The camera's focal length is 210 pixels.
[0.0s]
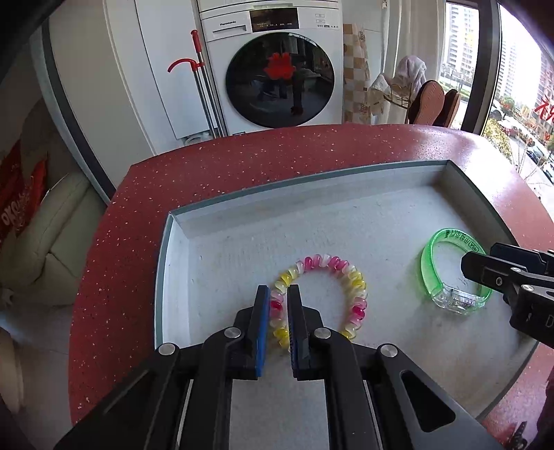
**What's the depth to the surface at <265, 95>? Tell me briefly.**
Roughly 82.4cm from the viewpoint.

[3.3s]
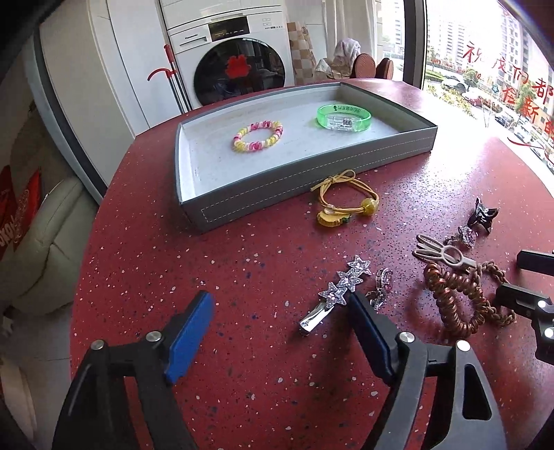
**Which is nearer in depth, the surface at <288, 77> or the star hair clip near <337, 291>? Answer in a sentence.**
The star hair clip near <337, 291> is closer.

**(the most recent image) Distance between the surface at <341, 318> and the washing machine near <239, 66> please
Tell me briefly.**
Just about 119.4cm.

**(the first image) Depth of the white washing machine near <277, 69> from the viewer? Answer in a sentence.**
The white washing machine near <277, 69> sits about 72.1cm away.

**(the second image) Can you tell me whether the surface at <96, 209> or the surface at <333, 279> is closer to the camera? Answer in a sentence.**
The nearer one is the surface at <333, 279>.

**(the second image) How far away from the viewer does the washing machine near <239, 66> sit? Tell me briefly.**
82.9cm from the camera.

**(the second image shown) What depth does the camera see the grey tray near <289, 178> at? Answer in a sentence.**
The camera is 16.1cm from the grey tray near <289, 178>.

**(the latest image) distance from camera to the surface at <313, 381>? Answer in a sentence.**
It's about 9.7cm away.

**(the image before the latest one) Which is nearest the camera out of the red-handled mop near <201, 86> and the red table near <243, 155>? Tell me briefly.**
The red table, I think.

